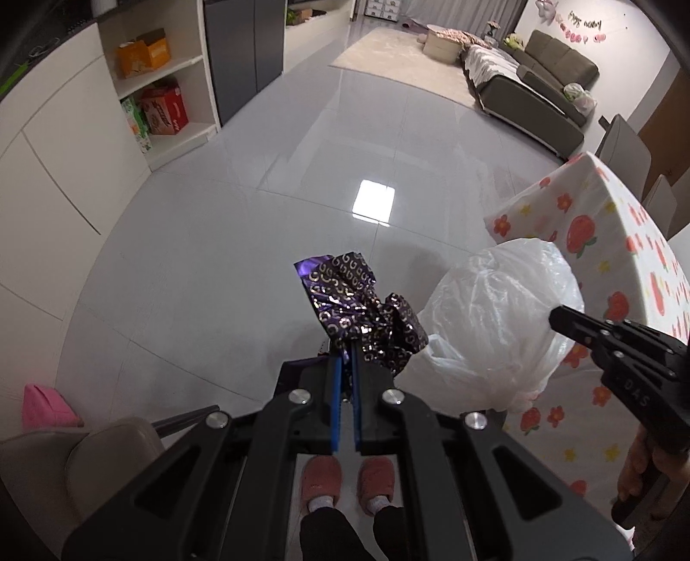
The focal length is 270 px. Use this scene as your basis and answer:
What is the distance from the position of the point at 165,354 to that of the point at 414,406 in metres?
0.95

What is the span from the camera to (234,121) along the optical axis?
48.62 inches

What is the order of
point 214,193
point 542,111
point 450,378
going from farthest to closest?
point 542,111 > point 214,193 > point 450,378

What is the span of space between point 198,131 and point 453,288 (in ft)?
4.90

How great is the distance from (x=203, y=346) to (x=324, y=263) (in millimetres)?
835

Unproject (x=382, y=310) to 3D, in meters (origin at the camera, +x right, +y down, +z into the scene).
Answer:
(0.016, 0.013, 0.115)

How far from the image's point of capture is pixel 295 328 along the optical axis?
84.7cm

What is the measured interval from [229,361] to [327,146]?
1081 millimetres

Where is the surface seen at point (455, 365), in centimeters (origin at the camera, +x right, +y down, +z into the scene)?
(6.9, 5.4, 15.2)

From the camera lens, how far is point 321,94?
4.754 ft

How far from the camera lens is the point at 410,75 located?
1.82m

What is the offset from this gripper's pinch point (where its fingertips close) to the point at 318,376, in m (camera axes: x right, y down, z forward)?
(-0.010, 0.000, -0.041)

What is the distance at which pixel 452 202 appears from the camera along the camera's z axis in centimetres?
118.2

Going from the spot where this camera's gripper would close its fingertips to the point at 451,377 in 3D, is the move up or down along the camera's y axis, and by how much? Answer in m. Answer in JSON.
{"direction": "down", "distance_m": 0.026}

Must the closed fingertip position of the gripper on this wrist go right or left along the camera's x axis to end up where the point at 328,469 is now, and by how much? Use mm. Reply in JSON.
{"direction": "left", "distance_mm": 56}

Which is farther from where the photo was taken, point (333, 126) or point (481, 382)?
point (333, 126)

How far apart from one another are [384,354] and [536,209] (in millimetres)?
560

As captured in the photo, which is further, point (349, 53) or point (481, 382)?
point (349, 53)

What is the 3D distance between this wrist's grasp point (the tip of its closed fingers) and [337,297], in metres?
0.04

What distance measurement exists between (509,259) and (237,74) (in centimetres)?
162.2

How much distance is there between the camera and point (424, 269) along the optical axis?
3.306 feet

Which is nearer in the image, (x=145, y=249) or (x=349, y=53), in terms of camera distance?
(x=145, y=249)

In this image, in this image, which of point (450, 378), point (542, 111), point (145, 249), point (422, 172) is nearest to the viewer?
point (450, 378)

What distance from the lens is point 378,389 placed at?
8.2 centimetres

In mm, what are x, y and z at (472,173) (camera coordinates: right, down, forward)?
(720, -613, 1314)

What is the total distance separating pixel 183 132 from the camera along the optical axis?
1.08 meters

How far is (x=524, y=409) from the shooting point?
149mm
